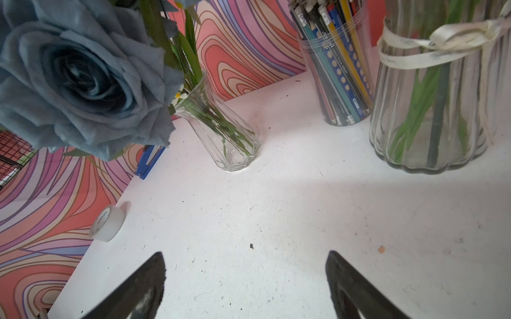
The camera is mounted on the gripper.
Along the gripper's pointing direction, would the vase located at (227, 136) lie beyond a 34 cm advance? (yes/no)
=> No.
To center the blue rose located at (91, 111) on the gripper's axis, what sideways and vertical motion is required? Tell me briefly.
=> Shift 100 mm left and 63 mm up.
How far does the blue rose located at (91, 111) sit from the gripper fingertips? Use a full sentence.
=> The gap between the jaw tips and the blue rose located at (91, 111) is about 128 mm.
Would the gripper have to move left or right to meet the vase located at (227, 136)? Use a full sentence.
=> The side of the gripper that the vase located at (227, 136) is on is the left.
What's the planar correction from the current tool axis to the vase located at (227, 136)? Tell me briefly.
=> Move 40 mm left and 31 mm down.
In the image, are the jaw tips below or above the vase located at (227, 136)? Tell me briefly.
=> The jaw tips appear below the vase located at (227, 136) in the image.
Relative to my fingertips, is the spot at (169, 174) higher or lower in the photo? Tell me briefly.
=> The spot at (169, 174) is higher in the photo.
